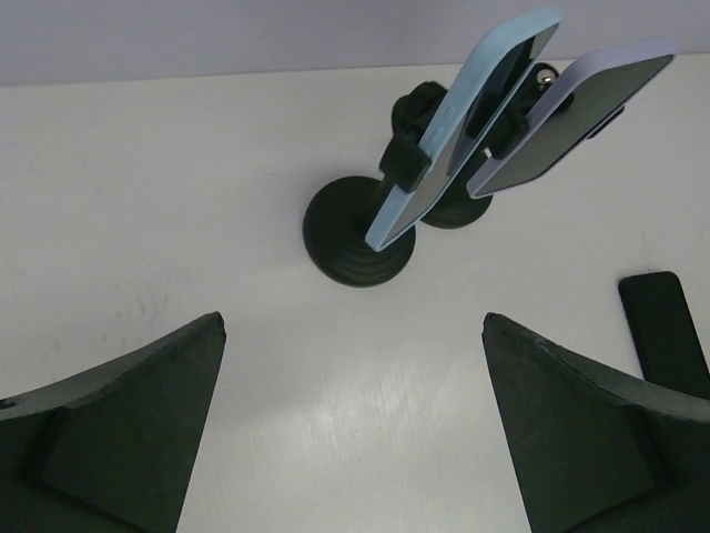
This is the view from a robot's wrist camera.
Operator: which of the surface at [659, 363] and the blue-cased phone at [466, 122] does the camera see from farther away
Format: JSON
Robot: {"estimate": "surface at [659, 363]"}
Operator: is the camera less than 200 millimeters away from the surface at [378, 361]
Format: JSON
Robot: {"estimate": false}
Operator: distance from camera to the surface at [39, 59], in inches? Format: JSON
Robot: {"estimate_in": 15}
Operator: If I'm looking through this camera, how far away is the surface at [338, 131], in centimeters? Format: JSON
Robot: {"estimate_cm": 46}
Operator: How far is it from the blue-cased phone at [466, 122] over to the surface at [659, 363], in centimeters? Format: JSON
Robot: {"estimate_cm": 42}
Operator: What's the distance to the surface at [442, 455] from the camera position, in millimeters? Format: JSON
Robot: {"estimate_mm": 405}
